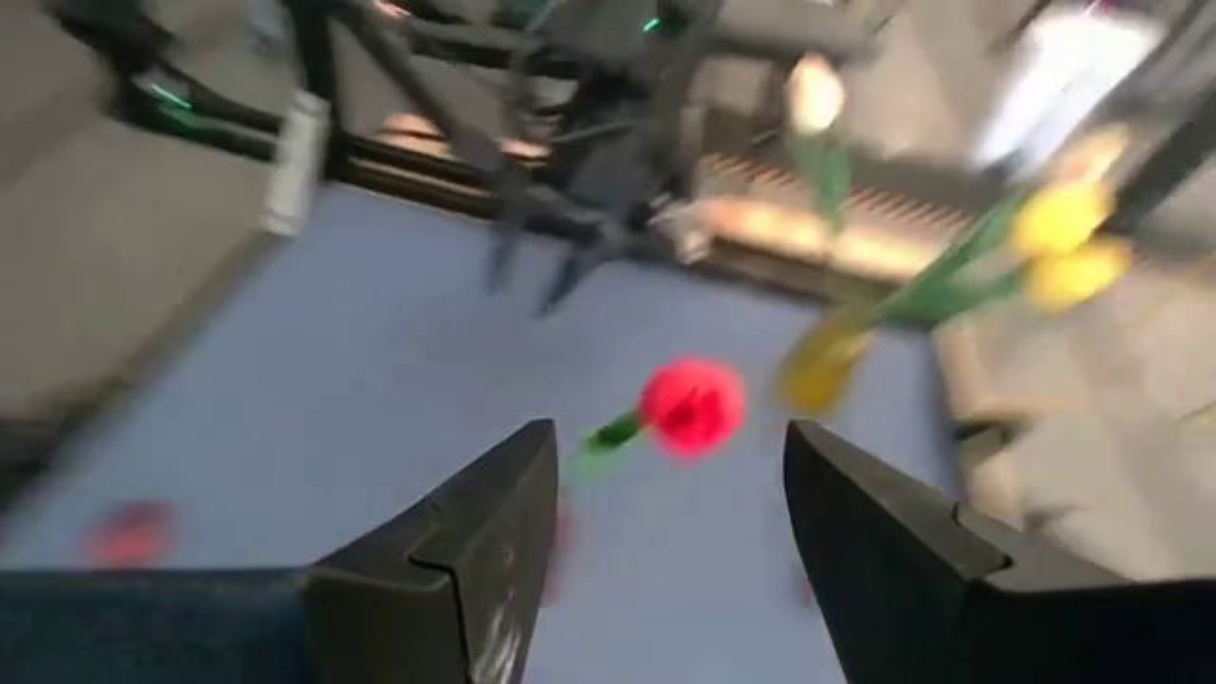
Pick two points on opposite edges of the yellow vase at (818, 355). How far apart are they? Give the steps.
Physical span ≈ 5.5 cm
Endpoints: (796, 346), (852, 370)
Span in the image = sqrt((852 - 796)^2 + (370 - 346)^2) = 61 px
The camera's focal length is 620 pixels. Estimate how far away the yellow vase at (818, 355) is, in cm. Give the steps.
Depth = focal length * physical span / span in the image = 620 * 5.5 / 61 = 55.9 cm
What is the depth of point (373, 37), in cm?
59.1
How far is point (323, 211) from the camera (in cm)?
68.4
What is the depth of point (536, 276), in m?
0.686
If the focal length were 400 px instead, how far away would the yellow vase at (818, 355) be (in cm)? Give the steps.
Depth = focal length * physical span / span in the image = 400 * 5.5 / 61 = 36.1 cm
